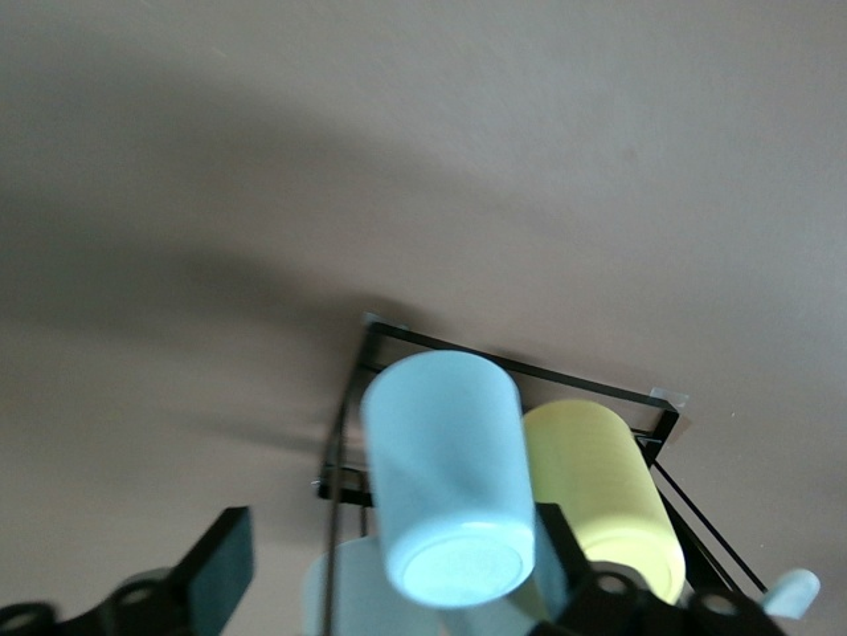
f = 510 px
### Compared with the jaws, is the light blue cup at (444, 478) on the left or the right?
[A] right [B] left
[A] right

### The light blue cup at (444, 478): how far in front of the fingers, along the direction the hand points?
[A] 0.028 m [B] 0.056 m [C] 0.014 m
[A] 0.028 m

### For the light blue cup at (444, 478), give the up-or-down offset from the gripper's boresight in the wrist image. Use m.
0.002 m up

